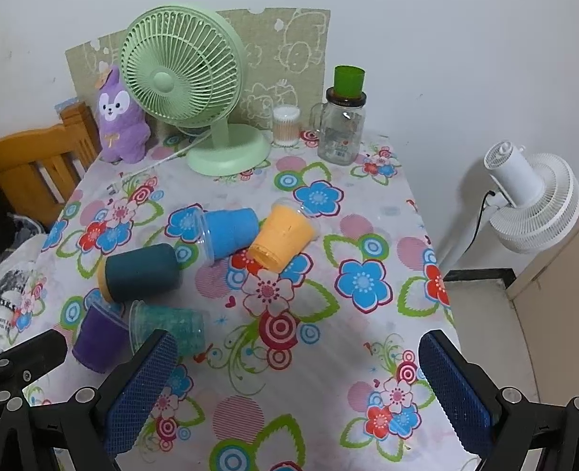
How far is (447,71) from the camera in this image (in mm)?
507

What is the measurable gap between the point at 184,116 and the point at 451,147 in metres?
0.649

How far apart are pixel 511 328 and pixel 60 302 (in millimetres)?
1633

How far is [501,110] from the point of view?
553 millimetres

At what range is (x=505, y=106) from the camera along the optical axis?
54.2 centimetres

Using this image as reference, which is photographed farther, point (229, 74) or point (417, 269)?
point (417, 269)

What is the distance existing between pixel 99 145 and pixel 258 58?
1.506ft

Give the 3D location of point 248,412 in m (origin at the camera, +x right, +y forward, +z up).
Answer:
(-0.047, 0.278, -0.195)

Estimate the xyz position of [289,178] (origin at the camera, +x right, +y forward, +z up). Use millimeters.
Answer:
(-1, 527, 104)

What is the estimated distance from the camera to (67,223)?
0.463 metres

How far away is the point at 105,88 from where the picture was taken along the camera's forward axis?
1.577 feet

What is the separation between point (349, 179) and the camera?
529mm

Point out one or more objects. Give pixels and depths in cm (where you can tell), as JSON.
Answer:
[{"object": "blue cup", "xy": [227, 229], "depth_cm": 37.4}, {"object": "orange cup", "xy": [283, 236], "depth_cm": 36.7}, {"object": "see-through teal cup", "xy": [170, 324]}, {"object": "dark teal cup", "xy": [142, 271], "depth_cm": 34.2}, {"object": "purple cup", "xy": [101, 340], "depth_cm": 27.2}]

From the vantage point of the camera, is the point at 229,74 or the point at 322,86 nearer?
the point at 229,74

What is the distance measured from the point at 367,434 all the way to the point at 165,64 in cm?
52.6

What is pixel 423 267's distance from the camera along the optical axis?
1.324 ft

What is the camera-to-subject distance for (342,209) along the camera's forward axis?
18.77 inches

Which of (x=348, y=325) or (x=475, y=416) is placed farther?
(x=348, y=325)
